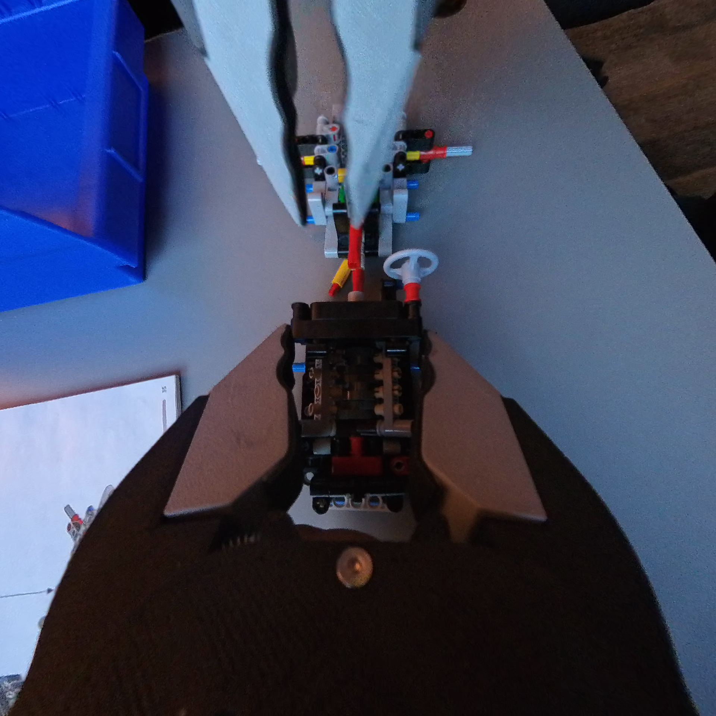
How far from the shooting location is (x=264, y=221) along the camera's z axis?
20.4cm

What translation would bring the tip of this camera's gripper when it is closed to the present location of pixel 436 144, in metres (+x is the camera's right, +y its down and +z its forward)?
(0.053, -0.128, 0.048)

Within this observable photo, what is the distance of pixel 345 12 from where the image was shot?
89 mm

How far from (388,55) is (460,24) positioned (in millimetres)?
206

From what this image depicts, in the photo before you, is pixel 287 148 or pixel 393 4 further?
pixel 287 148

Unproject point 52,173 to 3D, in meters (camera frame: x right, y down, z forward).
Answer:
(-0.240, -0.145, 0.236)

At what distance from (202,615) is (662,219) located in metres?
0.260

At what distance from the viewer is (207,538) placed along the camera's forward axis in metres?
0.057

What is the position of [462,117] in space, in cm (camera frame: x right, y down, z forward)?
(7.0, -16.3, 20.3)

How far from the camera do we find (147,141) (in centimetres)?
23.4

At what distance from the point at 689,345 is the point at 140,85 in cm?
36.8

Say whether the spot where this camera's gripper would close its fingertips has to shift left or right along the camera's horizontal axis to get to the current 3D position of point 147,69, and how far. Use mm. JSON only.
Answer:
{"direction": "left", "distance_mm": 177}

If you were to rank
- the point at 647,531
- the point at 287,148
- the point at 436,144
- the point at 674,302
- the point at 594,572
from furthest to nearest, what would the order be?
the point at 436,144 > the point at 674,302 > the point at 647,531 > the point at 287,148 > the point at 594,572

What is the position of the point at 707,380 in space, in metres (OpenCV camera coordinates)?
(0.174, 0.011, 0.149)

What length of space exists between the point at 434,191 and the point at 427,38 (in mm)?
131

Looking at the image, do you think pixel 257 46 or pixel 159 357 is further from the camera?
pixel 159 357

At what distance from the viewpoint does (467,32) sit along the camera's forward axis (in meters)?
0.218

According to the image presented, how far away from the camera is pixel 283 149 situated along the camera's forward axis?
0.383 feet

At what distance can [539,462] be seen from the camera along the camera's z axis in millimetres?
72

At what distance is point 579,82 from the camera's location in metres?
0.197

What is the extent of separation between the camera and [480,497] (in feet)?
0.211

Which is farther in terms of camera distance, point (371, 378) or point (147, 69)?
point (147, 69)

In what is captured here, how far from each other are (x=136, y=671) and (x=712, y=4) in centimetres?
197.4

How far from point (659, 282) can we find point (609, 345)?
4.6 centimetres

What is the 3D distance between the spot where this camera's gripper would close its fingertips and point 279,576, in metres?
0.116

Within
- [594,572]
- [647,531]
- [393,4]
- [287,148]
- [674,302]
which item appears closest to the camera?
[594,572]

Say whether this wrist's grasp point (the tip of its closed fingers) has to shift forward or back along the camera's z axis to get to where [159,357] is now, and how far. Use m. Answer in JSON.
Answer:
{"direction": "forward", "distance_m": 0.038}
